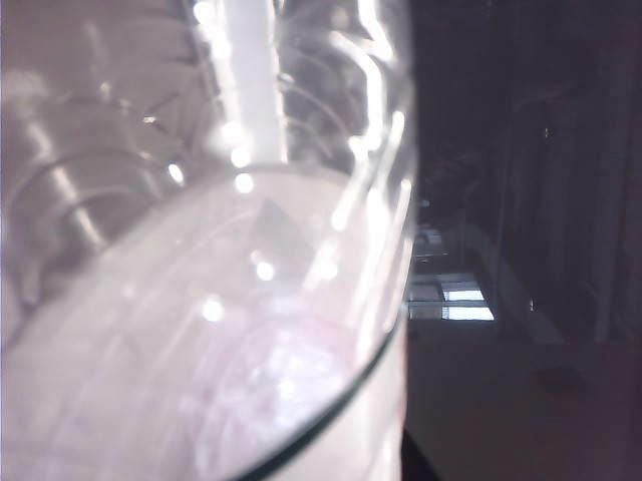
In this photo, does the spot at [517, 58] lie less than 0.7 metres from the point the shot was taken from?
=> Yes
